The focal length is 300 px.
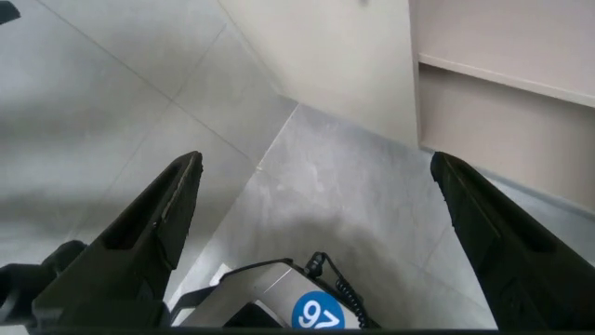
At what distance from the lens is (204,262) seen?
3.194ft

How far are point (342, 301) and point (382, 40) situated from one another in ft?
1.428

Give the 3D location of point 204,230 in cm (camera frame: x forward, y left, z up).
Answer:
(95.1, 28.6, -19.8)

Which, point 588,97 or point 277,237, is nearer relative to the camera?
point 588,97

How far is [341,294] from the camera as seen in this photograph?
55.4cm

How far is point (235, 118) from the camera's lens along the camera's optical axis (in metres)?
0.818

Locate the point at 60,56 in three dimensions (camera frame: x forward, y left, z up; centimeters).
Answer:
(48.1, 37.7, 17.7)

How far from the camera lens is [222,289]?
25.30 inches

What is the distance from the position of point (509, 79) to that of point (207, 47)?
561 mm

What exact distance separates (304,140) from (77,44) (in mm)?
607

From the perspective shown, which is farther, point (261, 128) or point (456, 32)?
point (261, 128)

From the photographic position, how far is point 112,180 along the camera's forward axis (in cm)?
64.8

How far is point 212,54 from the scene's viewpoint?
674 millimetres

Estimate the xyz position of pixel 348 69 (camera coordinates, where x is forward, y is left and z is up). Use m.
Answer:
(0.524, -0.090, 0.169)

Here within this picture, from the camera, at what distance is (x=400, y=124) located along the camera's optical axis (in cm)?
59.1

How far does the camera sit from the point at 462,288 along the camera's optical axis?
2.291 ft

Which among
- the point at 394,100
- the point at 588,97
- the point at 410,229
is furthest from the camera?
the point at 410,229

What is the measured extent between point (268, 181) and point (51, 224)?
0.545 metres

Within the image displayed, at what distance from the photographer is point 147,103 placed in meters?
0.621

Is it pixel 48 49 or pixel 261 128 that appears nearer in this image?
pixel 48 49

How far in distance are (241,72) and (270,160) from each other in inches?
12.45

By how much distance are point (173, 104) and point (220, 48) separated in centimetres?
16.5

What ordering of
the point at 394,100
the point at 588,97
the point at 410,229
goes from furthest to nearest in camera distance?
the point at 410,229 → the point at 394,100 → the point at 588,97
